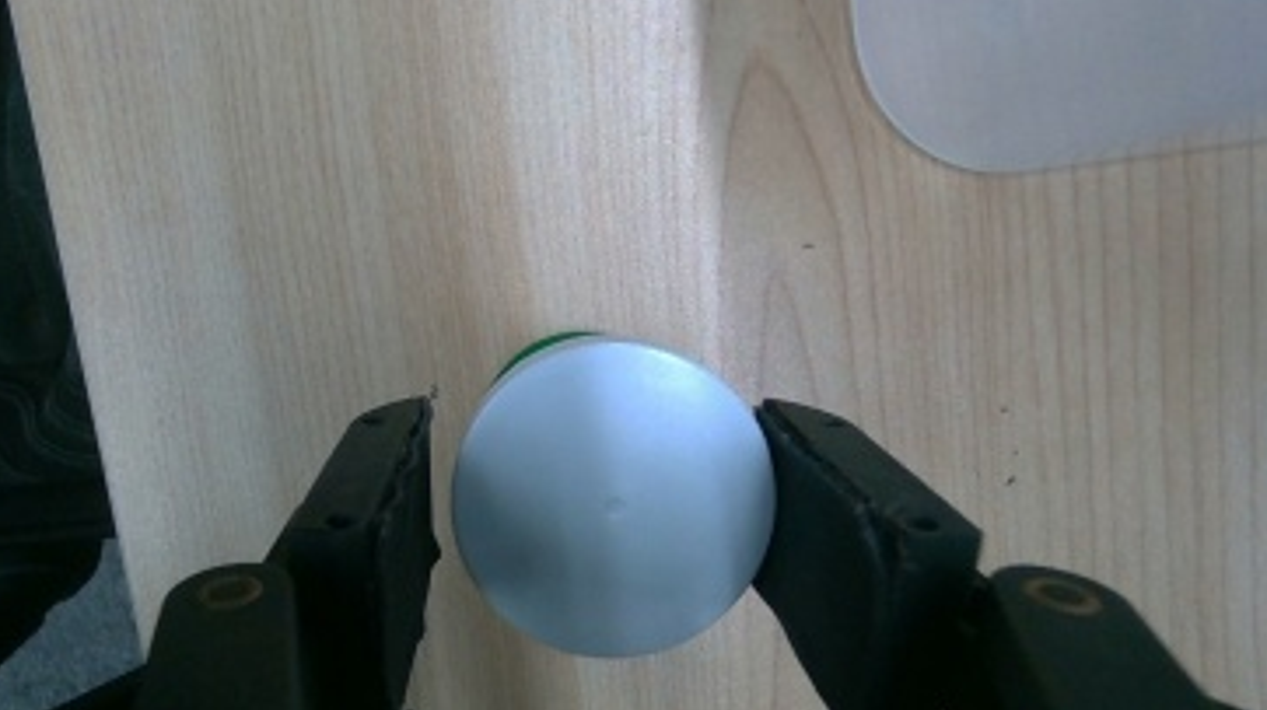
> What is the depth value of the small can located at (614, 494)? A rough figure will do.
roughly 9 cm
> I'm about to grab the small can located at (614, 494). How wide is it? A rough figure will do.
roughly 4 cm
